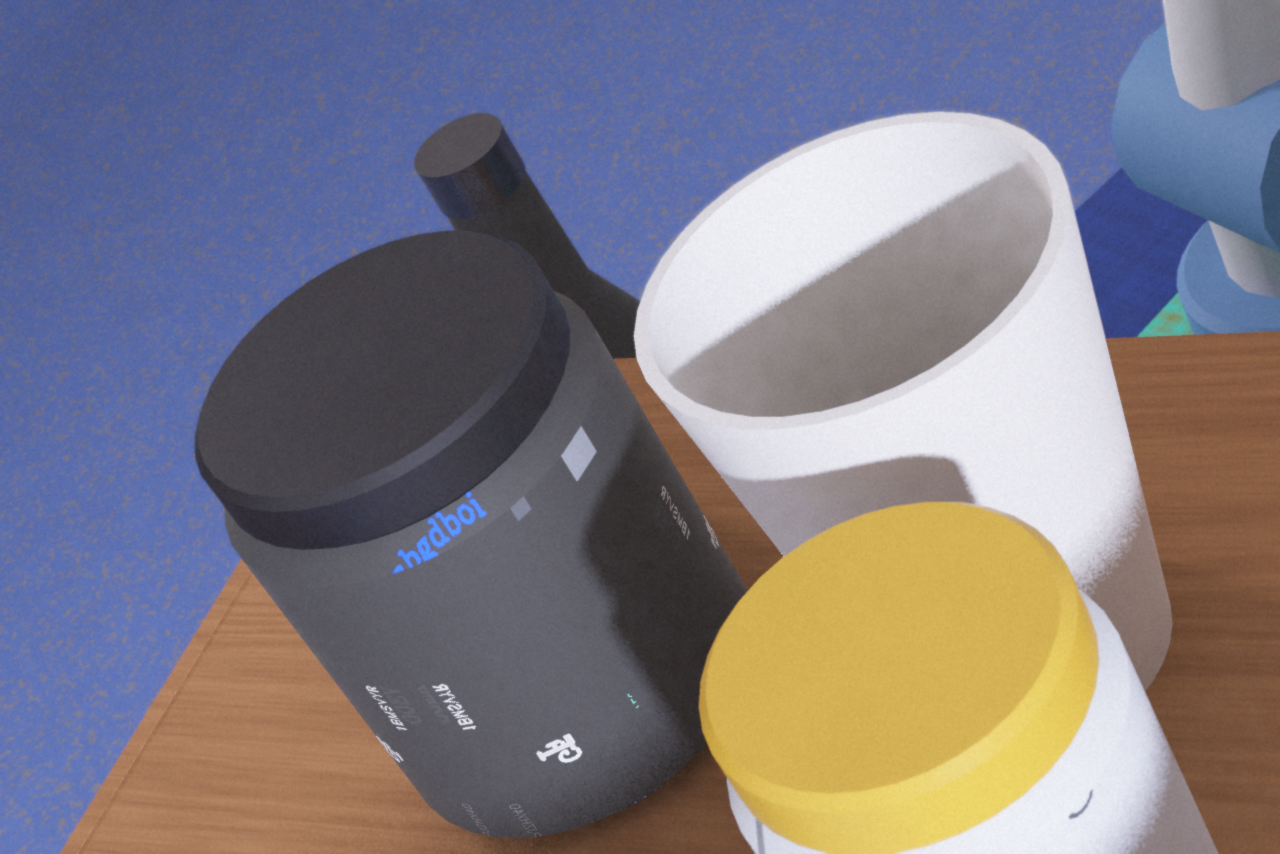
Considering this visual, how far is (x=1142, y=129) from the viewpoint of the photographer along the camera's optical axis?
94.5 cm

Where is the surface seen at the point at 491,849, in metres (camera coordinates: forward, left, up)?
(0.543, 0.032, -0.092)

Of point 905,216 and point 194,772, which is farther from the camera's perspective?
point 194,772

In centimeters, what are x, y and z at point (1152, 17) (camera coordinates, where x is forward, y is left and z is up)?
(255.6, -52.5, 42.0)

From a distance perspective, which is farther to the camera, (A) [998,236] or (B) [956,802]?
(A) [998,236]

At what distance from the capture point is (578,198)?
276.9 cm

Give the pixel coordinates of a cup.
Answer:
[880, 307]

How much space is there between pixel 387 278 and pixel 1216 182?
1.582 ft

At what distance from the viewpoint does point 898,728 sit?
1.224 feet

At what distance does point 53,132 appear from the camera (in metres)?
3.459

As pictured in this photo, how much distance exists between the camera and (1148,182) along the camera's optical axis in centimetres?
96.3

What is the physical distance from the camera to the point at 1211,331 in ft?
3.185

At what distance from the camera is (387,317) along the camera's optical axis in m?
0.508

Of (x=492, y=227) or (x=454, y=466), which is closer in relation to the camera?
(x=454, y=466)

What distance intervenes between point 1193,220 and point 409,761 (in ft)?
2.084

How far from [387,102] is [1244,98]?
2291mm

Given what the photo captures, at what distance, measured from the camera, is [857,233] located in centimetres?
49.5

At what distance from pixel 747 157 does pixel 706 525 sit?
85.44 inches
